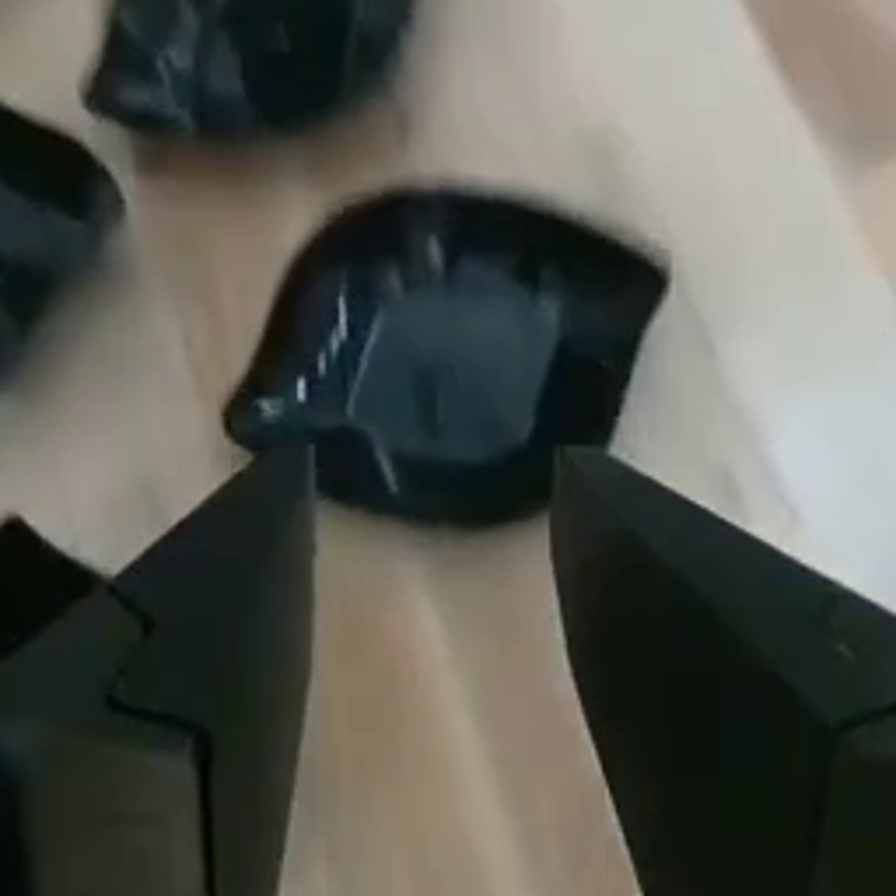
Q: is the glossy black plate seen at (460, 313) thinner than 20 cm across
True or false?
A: true
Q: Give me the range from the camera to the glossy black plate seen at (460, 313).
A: about 27.6 cm
